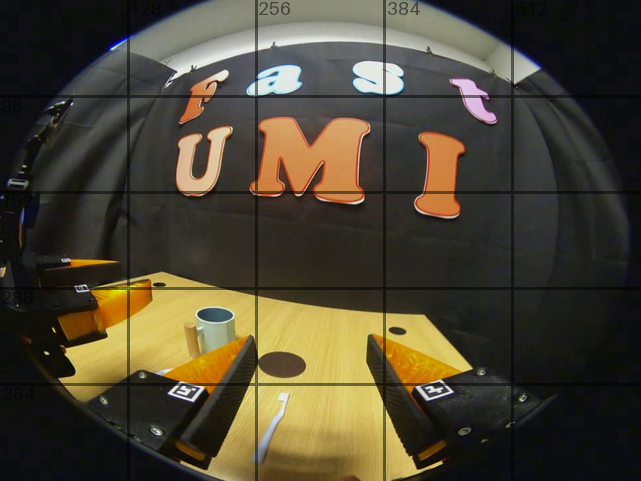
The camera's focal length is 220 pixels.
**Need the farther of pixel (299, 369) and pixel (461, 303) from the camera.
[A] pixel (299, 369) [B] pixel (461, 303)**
[B] pixel (461, 303)

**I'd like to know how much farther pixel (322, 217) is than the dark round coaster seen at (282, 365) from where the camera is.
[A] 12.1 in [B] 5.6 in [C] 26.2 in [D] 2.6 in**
[A] 12.1 in

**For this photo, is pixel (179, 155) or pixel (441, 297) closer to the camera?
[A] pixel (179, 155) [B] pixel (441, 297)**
[B] pixel (441, 297)

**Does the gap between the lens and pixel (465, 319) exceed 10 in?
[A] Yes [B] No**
[A] Yes

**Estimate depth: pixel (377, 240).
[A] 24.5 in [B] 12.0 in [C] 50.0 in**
[A] 24.5 in

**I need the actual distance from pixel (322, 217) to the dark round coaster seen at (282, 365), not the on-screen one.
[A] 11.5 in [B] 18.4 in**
[B] 18.4 in

